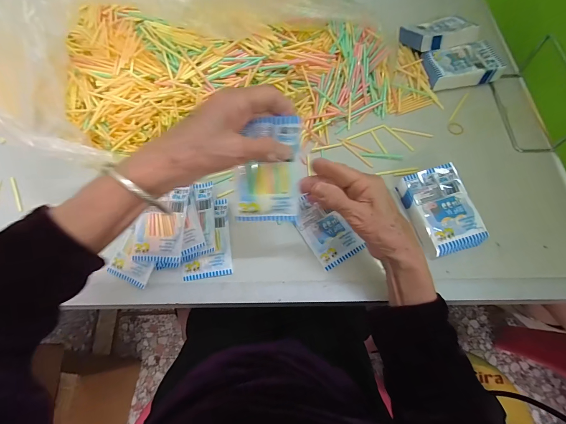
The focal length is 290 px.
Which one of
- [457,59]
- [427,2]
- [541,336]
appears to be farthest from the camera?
[541,336]

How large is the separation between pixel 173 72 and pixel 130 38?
8.9 cm

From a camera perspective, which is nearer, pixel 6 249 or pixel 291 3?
pixel 6 249

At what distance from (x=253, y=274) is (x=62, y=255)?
0.200 metres

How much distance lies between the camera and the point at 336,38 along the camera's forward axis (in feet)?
1.497

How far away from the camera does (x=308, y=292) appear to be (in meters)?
0.356

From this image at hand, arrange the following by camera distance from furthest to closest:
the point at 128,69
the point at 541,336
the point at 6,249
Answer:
the point at 541,336
the point at 128,69
the point at 6,249

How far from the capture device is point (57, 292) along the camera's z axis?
230 mm

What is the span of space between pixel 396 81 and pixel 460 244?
0.282 metres

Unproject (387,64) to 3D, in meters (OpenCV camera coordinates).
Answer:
(0.168, -0.237, 0.467)

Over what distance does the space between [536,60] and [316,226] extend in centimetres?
41.3

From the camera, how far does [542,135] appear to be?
1.379 feet

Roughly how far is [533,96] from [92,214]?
600 millimetres

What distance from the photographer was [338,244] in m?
0.374

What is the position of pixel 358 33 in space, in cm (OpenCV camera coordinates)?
(12.2, -28.9, 47.0)

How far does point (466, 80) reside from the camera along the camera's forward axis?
0.446m

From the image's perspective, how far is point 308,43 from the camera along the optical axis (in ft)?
1.524

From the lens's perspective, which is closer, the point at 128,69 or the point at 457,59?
the point at 128,69

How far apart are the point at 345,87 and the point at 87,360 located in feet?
3.130

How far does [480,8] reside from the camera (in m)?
0.547

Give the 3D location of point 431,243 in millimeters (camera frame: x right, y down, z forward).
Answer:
(183, 39, 357)

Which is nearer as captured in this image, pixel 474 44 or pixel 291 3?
pixel 291 3

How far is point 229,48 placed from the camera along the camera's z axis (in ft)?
1.412
